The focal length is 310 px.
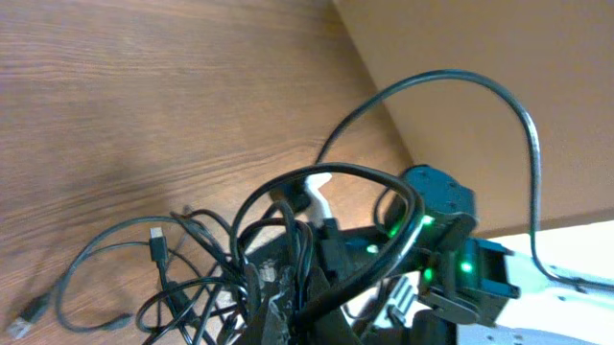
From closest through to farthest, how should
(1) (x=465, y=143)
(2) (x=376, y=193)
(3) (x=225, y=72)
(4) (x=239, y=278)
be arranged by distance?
1. (4) (x=239, y=278)
2. (3) (x=225, y=72)
3. (2) (x=376, y=193)
4. (1) (x=465, y=143)

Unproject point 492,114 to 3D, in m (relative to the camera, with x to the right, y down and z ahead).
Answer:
(0.470, -0.150, 0.787)

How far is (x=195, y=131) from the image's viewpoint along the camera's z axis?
438 mm

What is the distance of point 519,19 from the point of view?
27.53 inches

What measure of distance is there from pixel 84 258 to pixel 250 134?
0.939 feet

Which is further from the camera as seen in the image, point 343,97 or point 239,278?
point 343,97

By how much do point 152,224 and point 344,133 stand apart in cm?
48.3

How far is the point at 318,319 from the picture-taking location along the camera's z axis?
64 millimetres

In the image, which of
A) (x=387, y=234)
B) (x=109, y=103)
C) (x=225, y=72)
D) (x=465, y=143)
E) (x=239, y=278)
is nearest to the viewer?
(x=239, y=278)

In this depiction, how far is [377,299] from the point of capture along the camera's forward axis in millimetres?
576

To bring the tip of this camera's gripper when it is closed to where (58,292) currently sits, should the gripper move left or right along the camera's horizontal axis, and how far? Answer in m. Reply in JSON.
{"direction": "left", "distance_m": 0.222}

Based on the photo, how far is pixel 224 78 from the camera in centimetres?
51.5

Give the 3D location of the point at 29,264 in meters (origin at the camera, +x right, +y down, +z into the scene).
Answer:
(-0.243, 0.080, 0.269)

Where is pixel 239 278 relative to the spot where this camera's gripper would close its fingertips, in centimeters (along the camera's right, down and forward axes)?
(-5.6, 5.3, 16.2)

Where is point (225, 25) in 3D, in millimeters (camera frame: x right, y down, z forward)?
(-150, -271, 567)

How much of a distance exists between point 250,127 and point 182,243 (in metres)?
0.224

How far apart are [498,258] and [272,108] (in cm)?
42.1

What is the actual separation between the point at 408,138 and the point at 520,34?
0.364 m

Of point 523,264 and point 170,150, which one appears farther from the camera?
point 170,150

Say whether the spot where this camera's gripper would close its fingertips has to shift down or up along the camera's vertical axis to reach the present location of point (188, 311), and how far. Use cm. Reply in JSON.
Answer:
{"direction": "down", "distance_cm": 11.3}

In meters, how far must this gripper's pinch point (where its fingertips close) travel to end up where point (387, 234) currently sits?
0.226

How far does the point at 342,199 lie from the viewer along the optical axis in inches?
24.86

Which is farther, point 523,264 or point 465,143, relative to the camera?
point 465,143

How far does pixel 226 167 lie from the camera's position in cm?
45.6

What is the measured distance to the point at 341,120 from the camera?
2.413ft

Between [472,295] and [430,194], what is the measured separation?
114 millimetres

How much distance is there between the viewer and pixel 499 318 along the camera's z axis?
0.304 meters
